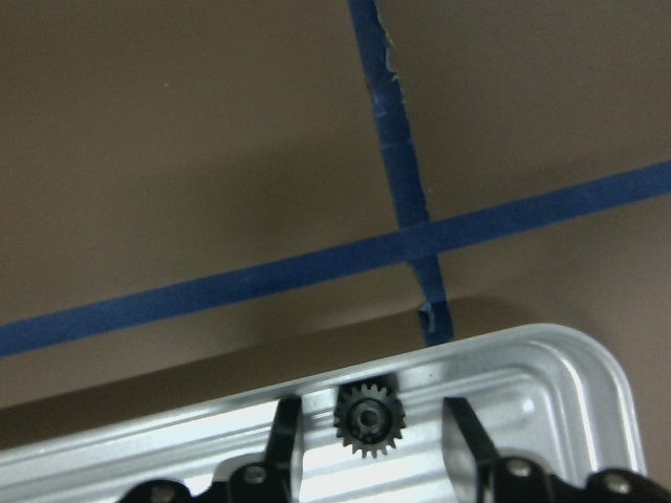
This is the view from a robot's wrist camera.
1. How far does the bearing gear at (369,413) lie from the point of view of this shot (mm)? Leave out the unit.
148
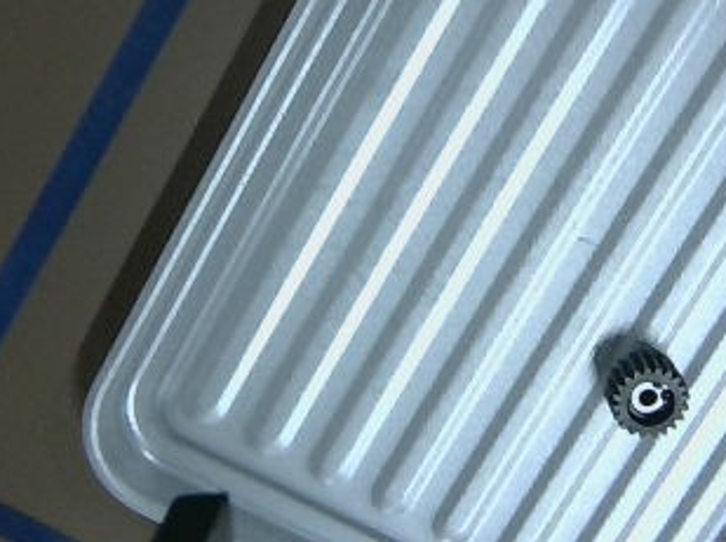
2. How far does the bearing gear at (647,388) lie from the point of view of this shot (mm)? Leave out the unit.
301
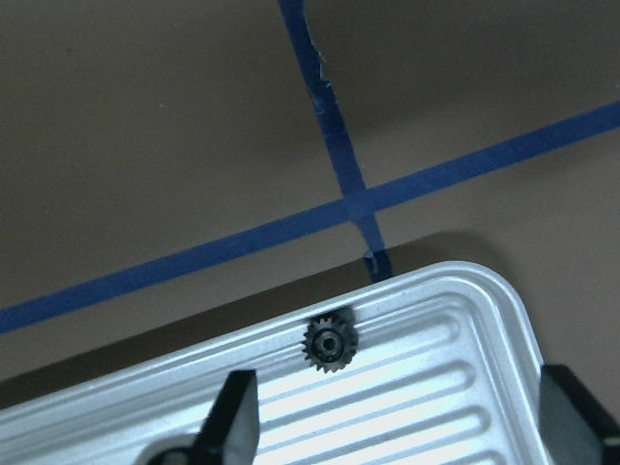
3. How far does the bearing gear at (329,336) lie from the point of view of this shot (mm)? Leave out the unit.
205
